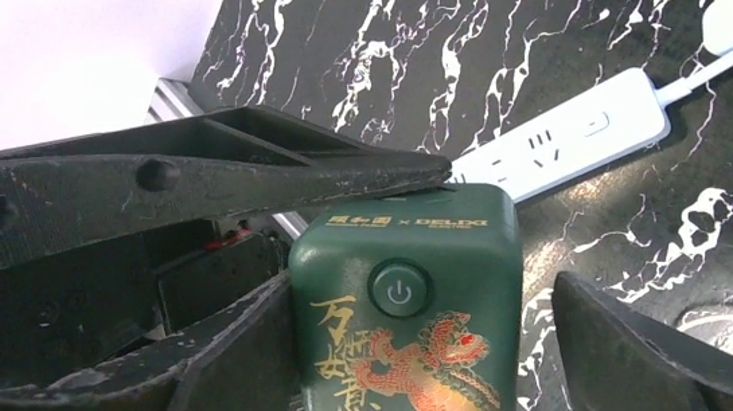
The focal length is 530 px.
When the wrist drifts right in the image from above the dark green cube plug, is it going away from or toward the white power strip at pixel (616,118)?
(1) away from
(2) toward
=> 2
If the gripper traveled in a straight line from the camera to each object, which trip would be longer, the white power strip or the dark green cube plug?
(1) the dark green cube plug
(2) the white power strip
=> 2
If this image were mirrored left-to-right, would the white power strip then be to the right or left of the dark green cube plug?
(1) right
(2) left
=> 2
If two balls were rolled at equal speed straight from the camera, one to the white power strip and one to the dark green cube plug, which object would be hit later, the white power strip or the dark green cube plug?
(1) the dark green cube plug
(2) the white power strip
=> 2
